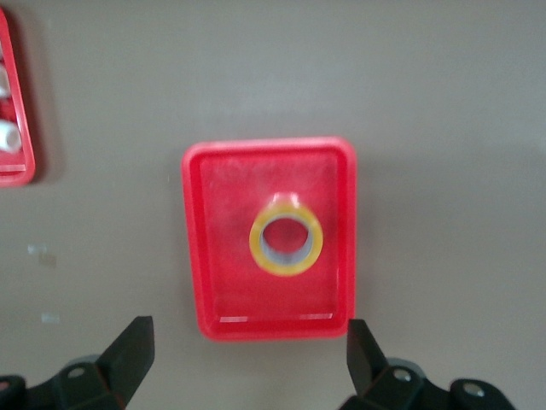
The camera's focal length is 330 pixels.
Query: The tape: still ahead of the fingertips after they advance 18 cm in the direction they face?
Result: yes
Query: how much distance between gripper fingers and the tray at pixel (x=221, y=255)
I need it in cm. No need to be exact. Number only.
Result: 40
Query: gripper to the tape: go left or go right?
Result: right
